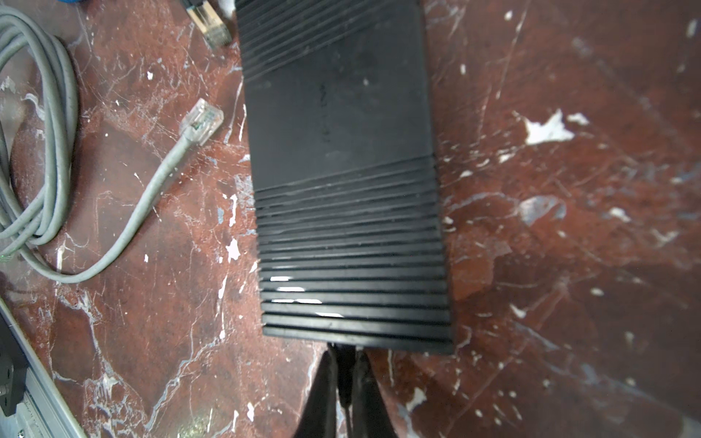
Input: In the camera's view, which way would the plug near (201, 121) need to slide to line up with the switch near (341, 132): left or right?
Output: right
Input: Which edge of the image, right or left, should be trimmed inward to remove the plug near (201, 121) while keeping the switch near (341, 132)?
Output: left
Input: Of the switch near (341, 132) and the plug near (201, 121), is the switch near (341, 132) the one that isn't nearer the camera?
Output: no
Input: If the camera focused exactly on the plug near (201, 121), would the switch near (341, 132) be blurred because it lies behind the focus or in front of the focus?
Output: in front of the focus
